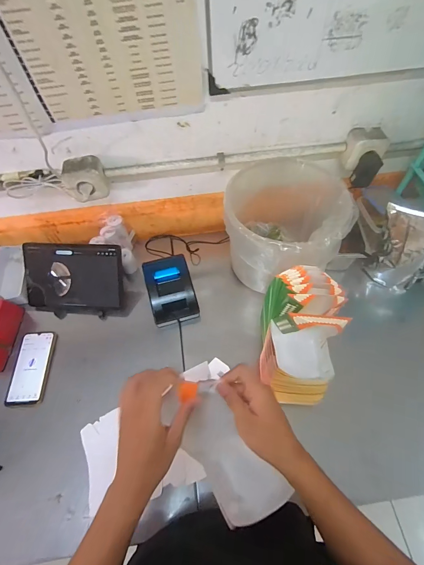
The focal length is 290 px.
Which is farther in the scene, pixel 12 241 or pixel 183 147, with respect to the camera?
pixel 12 241

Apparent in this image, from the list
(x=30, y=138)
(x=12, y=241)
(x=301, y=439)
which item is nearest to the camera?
(x=30, y=138)

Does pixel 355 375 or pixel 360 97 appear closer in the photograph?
pixel 360 97

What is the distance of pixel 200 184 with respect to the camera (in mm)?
731

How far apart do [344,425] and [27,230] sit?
135.9cm

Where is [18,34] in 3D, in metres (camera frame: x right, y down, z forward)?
(-0.287, -0.368, 0.435)

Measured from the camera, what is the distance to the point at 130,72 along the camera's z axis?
0.505 m

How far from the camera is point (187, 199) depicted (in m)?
0.775

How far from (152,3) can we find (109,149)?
0.900 ft

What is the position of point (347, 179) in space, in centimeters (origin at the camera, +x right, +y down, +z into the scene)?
(32.7, -24.9, 70.7)

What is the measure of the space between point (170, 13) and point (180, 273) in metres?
0.483

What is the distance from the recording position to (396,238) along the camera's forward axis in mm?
685

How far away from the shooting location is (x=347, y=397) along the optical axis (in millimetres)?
1230

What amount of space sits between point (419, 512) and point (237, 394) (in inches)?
90.64

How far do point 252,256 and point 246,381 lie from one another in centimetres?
30.5

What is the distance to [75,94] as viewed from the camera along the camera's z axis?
20.36 inches

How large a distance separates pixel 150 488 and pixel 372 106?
0.804 meters

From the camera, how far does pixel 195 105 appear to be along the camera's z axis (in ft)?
1.870

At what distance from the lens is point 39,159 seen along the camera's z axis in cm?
62.3

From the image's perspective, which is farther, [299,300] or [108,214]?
[108,214]

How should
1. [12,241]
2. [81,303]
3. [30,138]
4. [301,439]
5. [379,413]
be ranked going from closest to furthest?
1. [30,138]
2. [81,303]
3. [12,241]
4. [379,413]
5. [301,439]

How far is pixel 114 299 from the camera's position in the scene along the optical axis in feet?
2.481

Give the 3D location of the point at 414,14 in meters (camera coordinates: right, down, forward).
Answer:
(0.336, -0.444, 0.486)
